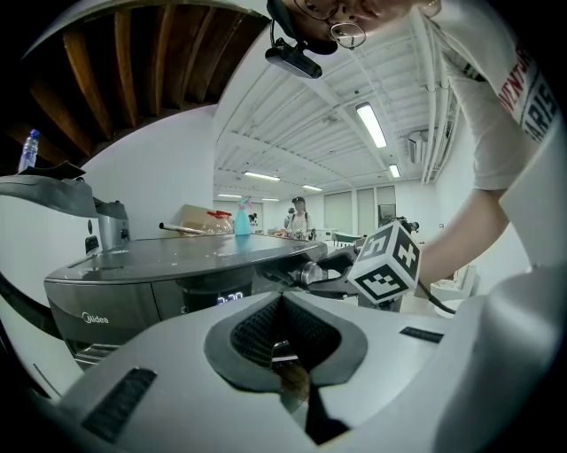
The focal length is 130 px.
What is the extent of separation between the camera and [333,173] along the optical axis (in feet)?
13.68

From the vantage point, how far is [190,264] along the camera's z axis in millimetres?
179

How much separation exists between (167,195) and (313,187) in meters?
4.35

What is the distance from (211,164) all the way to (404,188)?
5668 mm

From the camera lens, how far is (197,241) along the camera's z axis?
0.42 meters

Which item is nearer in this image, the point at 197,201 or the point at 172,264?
the point at 172,264

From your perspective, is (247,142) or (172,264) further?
(247,142)

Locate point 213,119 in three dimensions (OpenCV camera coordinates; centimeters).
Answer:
(-94.4, -149.3, 143.5)

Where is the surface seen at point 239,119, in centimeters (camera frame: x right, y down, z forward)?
(-68.7, -176.5, 181.0)

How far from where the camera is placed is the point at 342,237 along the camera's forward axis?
4729 mm

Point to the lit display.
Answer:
(229, 297)

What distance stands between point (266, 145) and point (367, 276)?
3.13 meters

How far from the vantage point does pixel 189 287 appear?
0.15 metres

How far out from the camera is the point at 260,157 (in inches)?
126.06

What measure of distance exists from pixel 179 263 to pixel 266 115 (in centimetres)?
243.0

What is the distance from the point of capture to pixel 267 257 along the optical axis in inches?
9.42

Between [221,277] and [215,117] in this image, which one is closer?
[221,277]

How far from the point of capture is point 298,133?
225.2 cm
